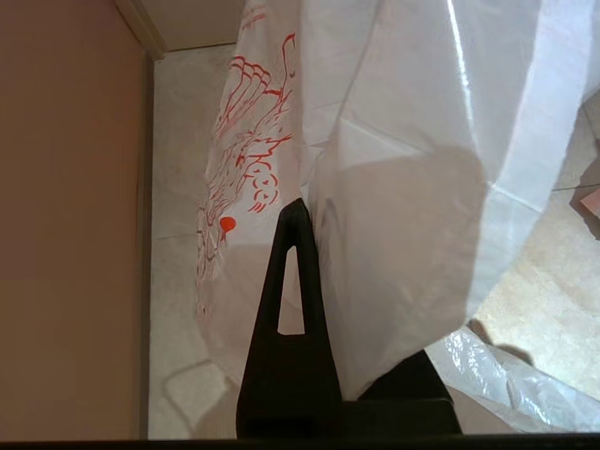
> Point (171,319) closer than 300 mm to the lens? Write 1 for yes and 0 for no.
0
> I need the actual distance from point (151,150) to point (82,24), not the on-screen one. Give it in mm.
Roughly 295 mm in a straight line.
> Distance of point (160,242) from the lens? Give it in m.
Point (160,242) sits about 0.882 m away.
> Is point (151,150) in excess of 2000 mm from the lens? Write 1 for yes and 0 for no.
0
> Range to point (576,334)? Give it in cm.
It's roughly 70.3 cm from the lens.
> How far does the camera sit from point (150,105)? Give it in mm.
I'd estimate 984 mm.
